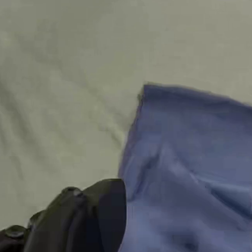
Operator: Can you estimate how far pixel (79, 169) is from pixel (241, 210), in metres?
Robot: 0.155 metres
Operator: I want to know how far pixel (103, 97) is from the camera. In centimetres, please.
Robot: 28.0 centimetres
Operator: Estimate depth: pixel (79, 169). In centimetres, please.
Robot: 21.7 centimetres
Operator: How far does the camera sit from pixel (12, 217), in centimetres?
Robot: 18.6 centimetres
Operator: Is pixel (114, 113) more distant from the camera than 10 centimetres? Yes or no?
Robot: Yes
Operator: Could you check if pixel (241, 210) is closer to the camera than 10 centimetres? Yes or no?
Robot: No
